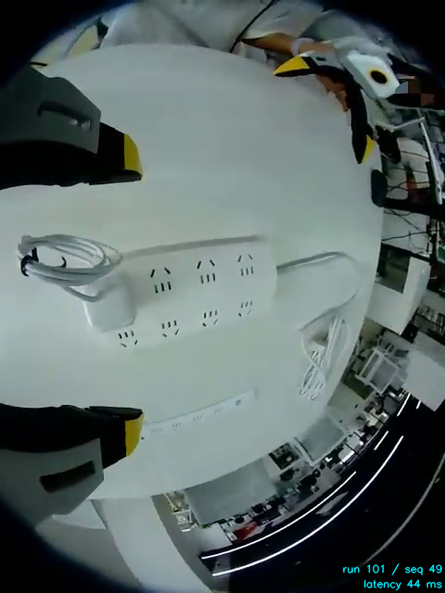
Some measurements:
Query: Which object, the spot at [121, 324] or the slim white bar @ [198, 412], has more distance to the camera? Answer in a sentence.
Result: For the spot at [121, 324] versus the slim white bar @ [198, 412], the deeper object is the slim white bar @ [198, 412].
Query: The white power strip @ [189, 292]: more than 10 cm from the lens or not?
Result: Yes
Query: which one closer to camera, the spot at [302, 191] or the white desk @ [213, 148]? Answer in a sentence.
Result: Of the spot at [302, 191] and the white desk @ [213, 148], the one in front from the camera's view is the white desk @ [213, 148].
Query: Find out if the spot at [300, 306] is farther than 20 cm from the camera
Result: Yes
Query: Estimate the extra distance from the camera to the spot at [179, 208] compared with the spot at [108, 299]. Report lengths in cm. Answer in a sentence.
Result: Compared with the spot at [108, 299], the spot at [179, 208] is farther from the lens by 7.1 cm.
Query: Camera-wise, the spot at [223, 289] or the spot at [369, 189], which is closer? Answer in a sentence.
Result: Depth-wise, of the spot at [223, 289] and the spot at [369, 189], the nearer is the spot at [223, 289].
